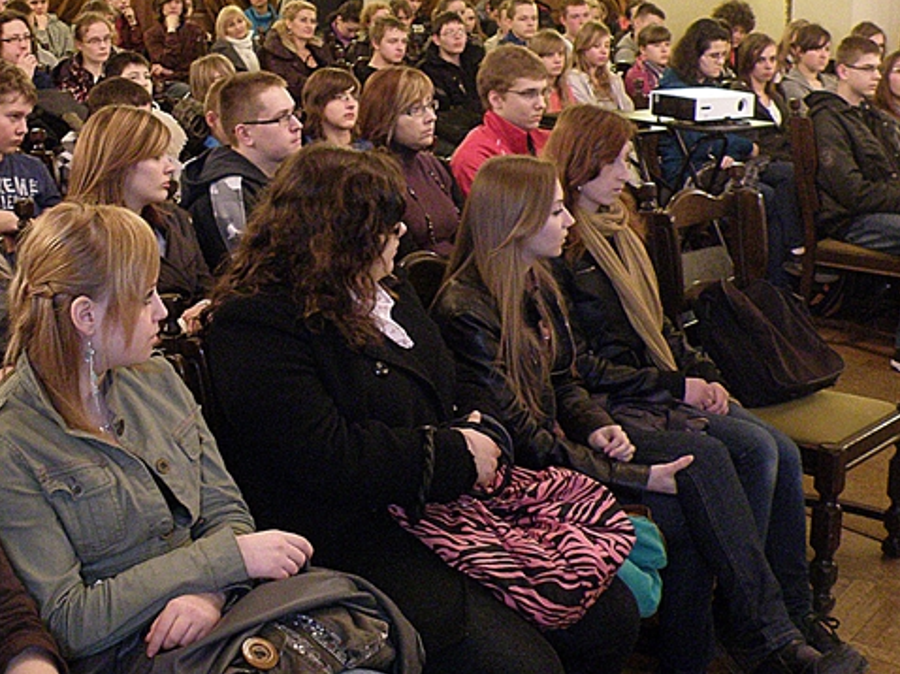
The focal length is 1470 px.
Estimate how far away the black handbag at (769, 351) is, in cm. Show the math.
Endpoints: (724, 280), (798, 397)
True span ≈ 31.6 cm
Span in the image = sqrt((798 - 724)^2 + (397 - 280)^2) = 138 px
Distance from the camera = focal length * true span / span in the image = 1470 * 31.6 / 138 = 336.6 cm
